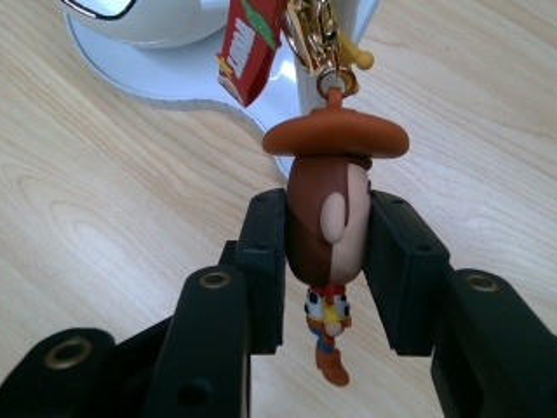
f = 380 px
Question: What depth does the camera see the cowboy figure keychain located at (328, 230) at, in cm?
Answer: That's 9.1cm.

Question: The surface at (340, 291) further away than the surface at (54, 317)? Reply YES or NO.
Answer: NO

Question: What is the distance between the camera and the surface at (427, 364), in cm?
Answer: It's about 21.9cm away.

Question: How far is the surface at (194, 330) from me, looking through this camera, in cm?
Answer: About 6.0cm from the camera.

